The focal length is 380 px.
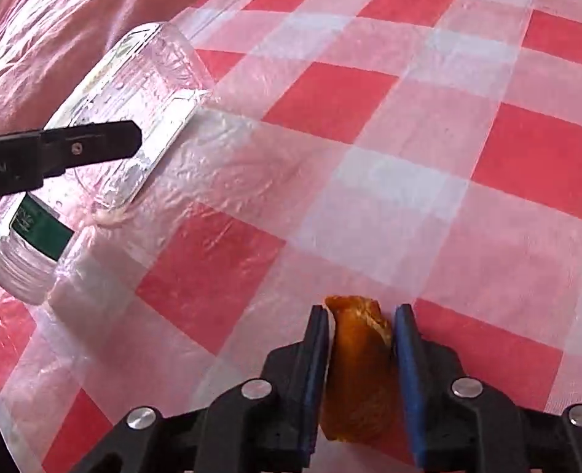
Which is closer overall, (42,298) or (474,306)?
(474,306)

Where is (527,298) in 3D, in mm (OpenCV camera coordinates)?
(80, 22, 111)

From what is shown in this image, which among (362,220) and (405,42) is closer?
(362,220)

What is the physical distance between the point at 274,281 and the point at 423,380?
81 millimetres

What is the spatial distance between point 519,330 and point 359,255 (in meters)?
0.065

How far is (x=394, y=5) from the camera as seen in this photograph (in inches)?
8.67

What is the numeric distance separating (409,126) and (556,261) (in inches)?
3.53

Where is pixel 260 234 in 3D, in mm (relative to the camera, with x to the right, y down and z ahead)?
(-13, -1, 160)

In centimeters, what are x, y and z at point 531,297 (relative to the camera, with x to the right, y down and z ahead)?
(8.2, 2.2, 11.0)

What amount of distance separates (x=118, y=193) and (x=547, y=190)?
209mm

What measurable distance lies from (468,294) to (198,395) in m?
0.106

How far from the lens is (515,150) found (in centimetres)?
14.0

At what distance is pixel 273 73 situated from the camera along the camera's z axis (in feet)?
0.711

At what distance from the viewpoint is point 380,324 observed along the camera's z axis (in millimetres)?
109

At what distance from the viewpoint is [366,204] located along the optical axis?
0.494ft

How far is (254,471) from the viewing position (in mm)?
61

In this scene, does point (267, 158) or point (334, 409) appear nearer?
point (334, 409)

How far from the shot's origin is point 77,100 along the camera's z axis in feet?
0.537

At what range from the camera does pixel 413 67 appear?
183mm

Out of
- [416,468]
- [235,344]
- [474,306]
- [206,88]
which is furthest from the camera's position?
[206,88]

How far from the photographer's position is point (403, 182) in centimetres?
15.0

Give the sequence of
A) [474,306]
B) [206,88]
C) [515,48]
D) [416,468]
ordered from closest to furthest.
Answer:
[416,468] → [474,306] → [515,48] → [206,88]

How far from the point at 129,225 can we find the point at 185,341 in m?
0.077
